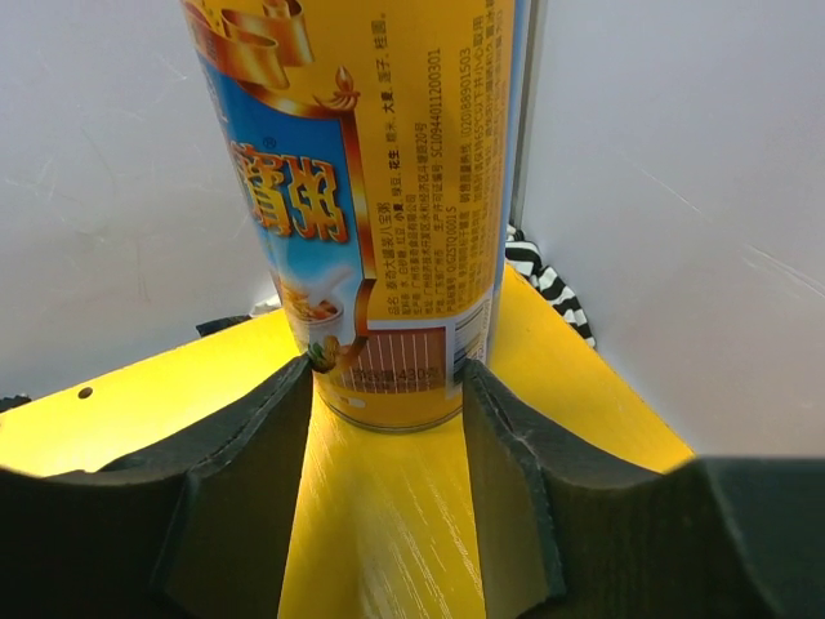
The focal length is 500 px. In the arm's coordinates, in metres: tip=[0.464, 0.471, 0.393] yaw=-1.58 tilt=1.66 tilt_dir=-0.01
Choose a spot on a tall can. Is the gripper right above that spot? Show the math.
Tall can: at (362, 110)
Spot straight below the gripper: (391, 416)
Gap right in the image ≈ 0.001 m
Gap up in the image ≈ -0.007 m, ignoring height (the point only appears above the landing spot because of the viewpoint)
Image right, in the arm's axes = (cos(yaw), sin(yaw)) = (cos(-1.58), sin(-1.58)) = (-0.009, -1.000)
Image up, in the arm's axes = (-sin(yaw), cos(yaw)) = (1.000, -0.009)
Move = gap right * image right + gap up * image up = 0.001 * (-0.009, -1.000) + (-0.007) * (1.000, -0.009) = (-0.007, -0.001) m
Target = tip + move = (0.464, 0.471) + (-0.007, -0.001) = (0.457, 0.470) m
Length of the move = sqrt((-0.007)^2 + (-0.001)^2) = 0.007 m
Lined up (within 0.02 m)? 0.007 < 0.02, so yes
